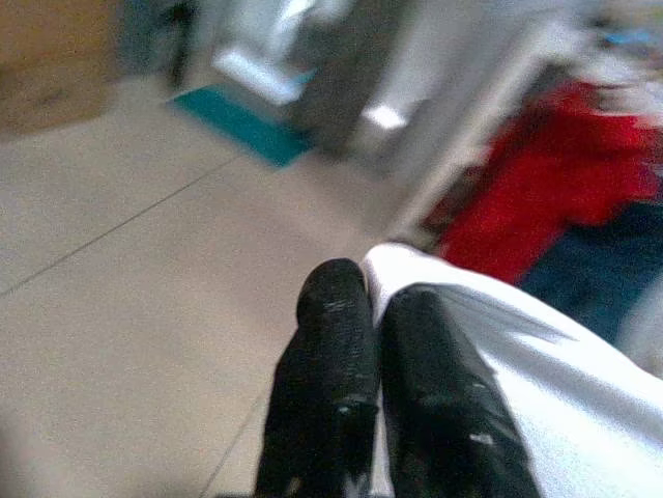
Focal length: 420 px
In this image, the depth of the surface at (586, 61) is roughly 105 centimeters.
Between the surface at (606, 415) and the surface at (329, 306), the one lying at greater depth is the surface at (606, 415).
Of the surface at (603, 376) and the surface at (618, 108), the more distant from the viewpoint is the surface at (618, 108).
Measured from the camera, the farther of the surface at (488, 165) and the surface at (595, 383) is the surface at (488, 165).
